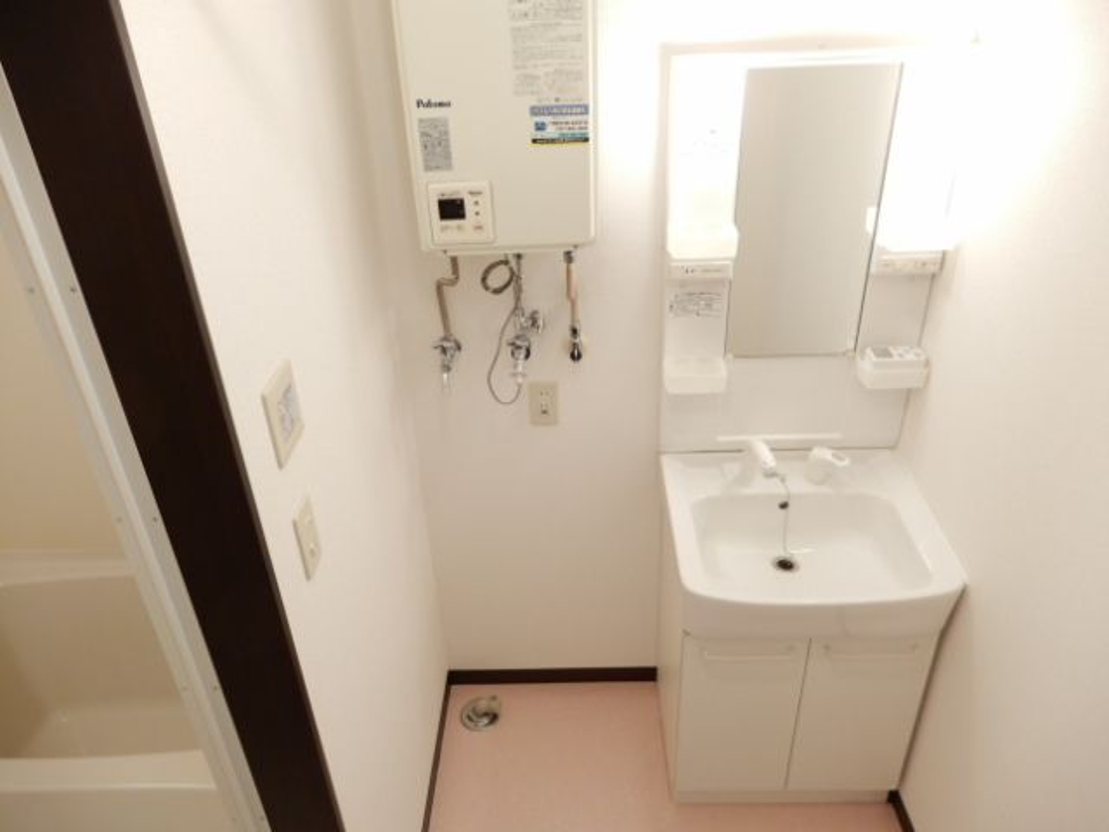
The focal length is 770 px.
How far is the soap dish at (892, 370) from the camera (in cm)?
182.6
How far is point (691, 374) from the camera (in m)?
1.82
